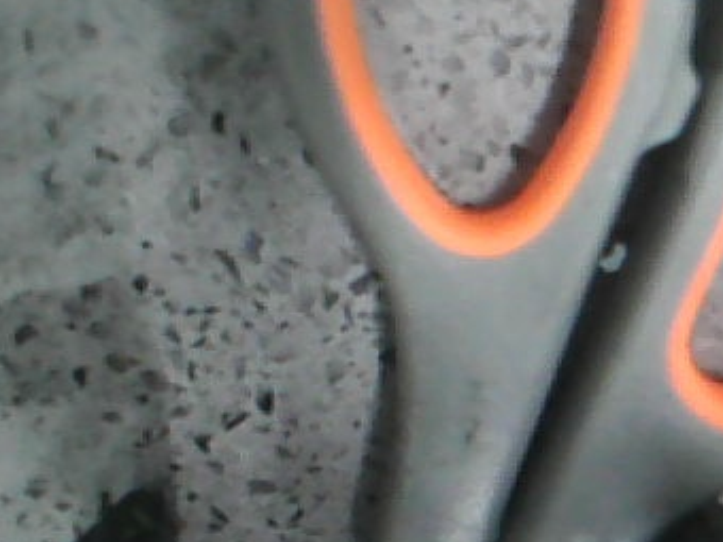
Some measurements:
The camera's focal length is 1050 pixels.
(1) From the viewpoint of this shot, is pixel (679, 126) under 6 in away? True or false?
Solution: True.
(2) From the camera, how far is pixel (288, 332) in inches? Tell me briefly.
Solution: Maybe 5 in.
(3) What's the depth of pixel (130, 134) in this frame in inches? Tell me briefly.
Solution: Looks like 4 in.
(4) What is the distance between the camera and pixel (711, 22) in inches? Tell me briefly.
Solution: Approximately 4 in.
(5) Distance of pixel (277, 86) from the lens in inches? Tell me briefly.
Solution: Maybe 4 in.
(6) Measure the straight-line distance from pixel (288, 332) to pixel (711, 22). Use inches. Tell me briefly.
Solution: About 2 in.
